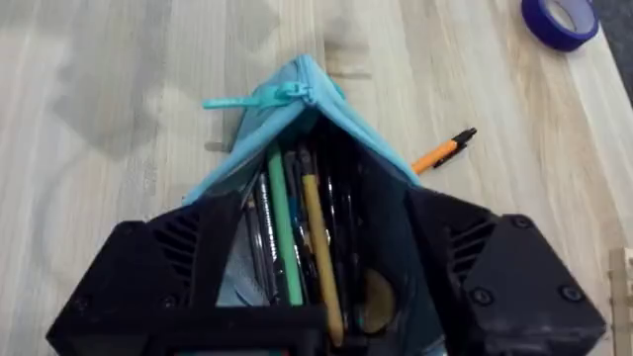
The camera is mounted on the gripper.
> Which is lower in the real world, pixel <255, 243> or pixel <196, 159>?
pixel <196, 159>
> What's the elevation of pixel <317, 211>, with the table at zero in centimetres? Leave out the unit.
3.5
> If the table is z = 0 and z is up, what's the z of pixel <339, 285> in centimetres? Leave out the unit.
2.7
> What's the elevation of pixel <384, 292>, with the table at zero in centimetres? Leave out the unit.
4.3
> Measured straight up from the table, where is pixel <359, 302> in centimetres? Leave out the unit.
2.9
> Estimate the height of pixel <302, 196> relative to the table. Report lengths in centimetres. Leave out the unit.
3.0
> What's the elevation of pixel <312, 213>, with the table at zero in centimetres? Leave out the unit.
3.4
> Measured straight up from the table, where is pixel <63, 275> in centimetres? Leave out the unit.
0.0
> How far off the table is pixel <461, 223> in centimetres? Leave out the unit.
16.9
